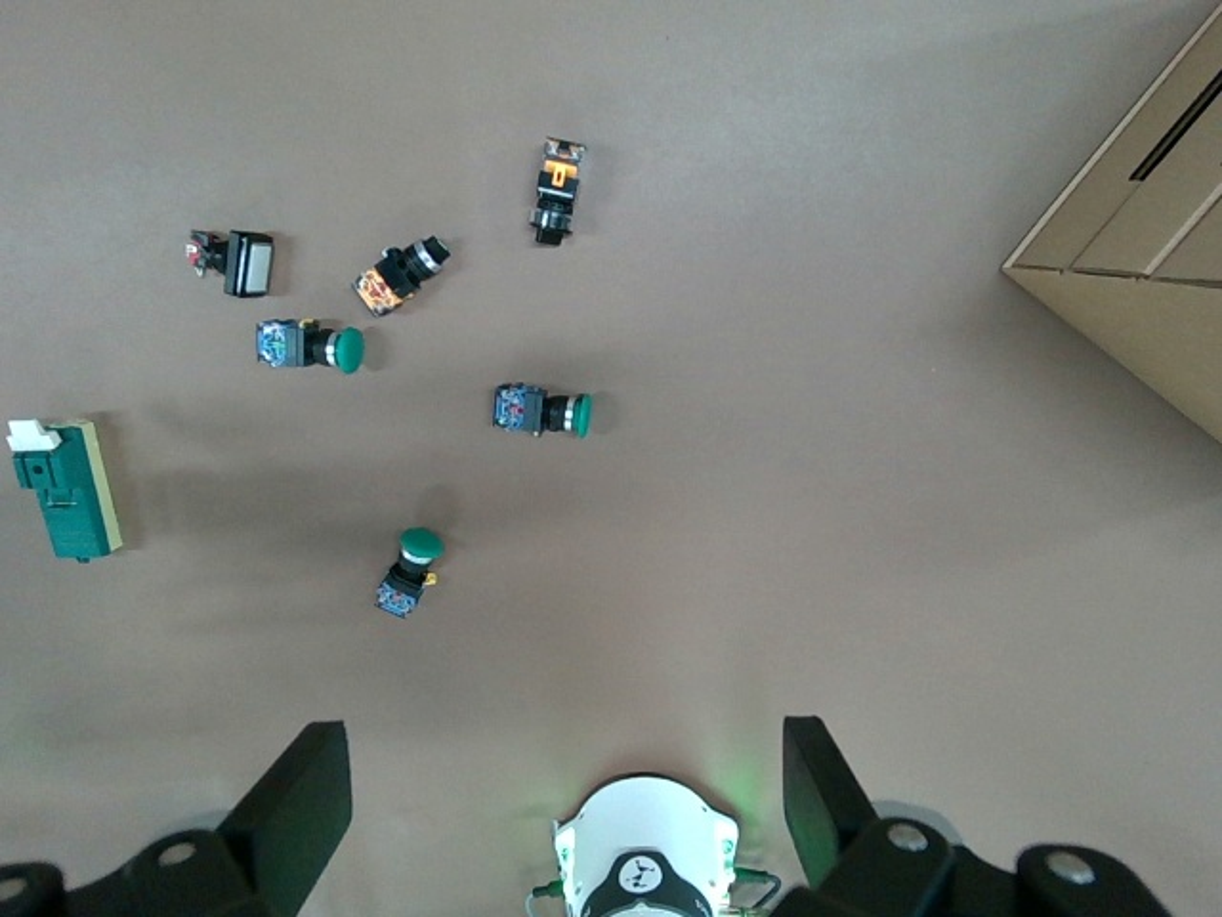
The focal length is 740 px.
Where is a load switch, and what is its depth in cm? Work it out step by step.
Position in the image: (67, 490)
Endpoints: (49, 425), (82, 561)
Size in pixels = sqrt((82 - 49)^2 + (561 - 425)^2) = 140 px
Actual size ≈ 12.6 cm
Distance = focal length * actual size / size in pixels = 740 * 12.6 / 140 = 66.6 cm
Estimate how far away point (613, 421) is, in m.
0.637
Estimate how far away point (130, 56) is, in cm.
56.2
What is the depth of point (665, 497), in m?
0.657
